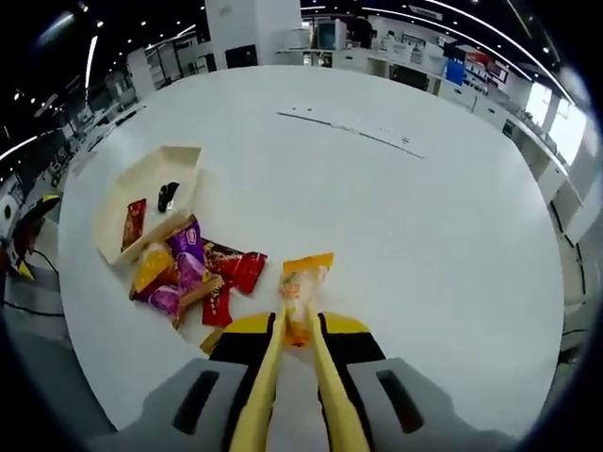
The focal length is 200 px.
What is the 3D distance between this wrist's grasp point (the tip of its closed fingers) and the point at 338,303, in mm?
35

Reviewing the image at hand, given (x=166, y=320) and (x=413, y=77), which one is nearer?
(x=166, y=320)

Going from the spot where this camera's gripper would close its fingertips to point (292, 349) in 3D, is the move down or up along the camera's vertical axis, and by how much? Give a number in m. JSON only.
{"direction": "down", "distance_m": 0.040}

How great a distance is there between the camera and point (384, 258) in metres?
0.174

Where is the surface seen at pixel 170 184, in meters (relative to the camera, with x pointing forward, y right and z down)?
(0.231, -0.179, -0.060)

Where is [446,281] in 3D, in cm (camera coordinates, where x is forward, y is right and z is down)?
(15.3, 14.6, 5.4)

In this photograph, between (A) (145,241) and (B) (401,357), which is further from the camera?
(A) (145,241)

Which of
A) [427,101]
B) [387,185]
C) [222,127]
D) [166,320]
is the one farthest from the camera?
[427,101]

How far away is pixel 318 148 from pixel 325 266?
0.200 m

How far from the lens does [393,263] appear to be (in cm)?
17.0

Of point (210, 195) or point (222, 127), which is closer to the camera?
point (210, 195)

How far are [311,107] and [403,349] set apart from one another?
0.444 meters

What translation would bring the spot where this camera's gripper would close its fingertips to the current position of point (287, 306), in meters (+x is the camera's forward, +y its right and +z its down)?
(-0.002, -0.019, -0.002)

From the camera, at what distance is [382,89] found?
19.25 inches

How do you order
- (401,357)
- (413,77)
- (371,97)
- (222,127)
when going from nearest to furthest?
(401,357) < (222,127) < (371,97) < (413,77)

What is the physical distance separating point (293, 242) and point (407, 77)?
3206 mm

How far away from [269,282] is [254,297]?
0.74 inches

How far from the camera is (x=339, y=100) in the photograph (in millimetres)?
406

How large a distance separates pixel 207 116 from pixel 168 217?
36.9 cm

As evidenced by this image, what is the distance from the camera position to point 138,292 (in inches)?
5.29

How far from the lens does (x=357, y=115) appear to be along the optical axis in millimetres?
350

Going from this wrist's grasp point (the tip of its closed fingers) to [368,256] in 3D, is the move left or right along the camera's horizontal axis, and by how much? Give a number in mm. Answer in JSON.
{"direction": "right", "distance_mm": 54}

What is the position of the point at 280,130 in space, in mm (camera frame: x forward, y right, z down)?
(319, -32, -169)

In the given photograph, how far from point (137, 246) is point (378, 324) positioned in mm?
244

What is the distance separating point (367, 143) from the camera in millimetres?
285

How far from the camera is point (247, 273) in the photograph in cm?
16.2

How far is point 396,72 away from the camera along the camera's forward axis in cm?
199.0
